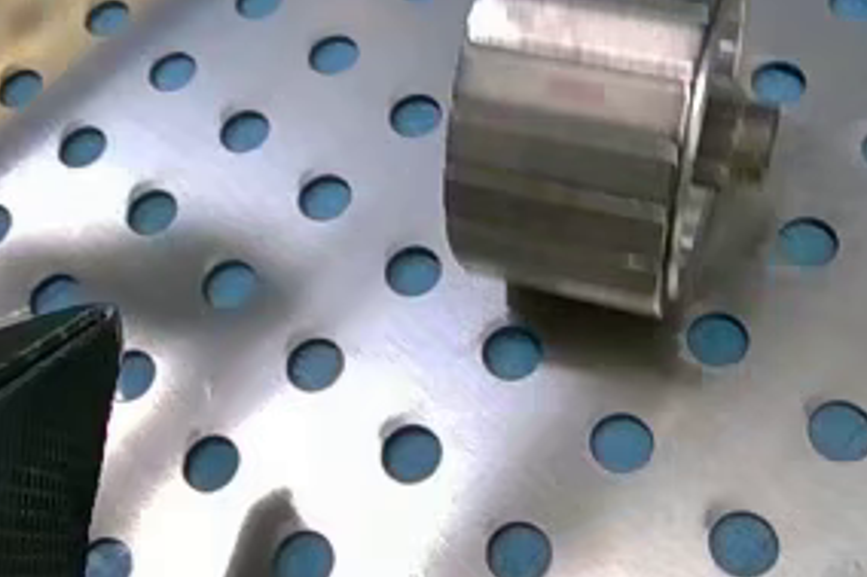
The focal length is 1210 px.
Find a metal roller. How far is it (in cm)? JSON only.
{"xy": [602, 117], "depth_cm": 11.3}
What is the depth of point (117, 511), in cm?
12.5
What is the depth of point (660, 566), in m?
0.114
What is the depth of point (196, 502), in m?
0.124
